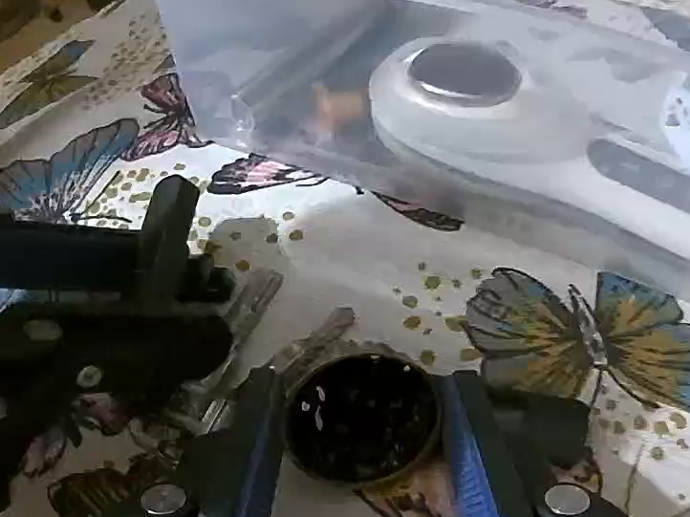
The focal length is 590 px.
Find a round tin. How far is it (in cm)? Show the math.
Position in the image: (364, 418)
Edge pixels: (362, 354), (362, 484)
Span in pixels = 484 - 354 = 130 px
Real span ≈ 2.9 cm
Distance = focal length * real span / span in pixels = 590 * 2.9 / 130 = 13.2 cm
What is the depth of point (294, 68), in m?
0.158
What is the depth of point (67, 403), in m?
0.095
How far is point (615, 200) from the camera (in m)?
0.138
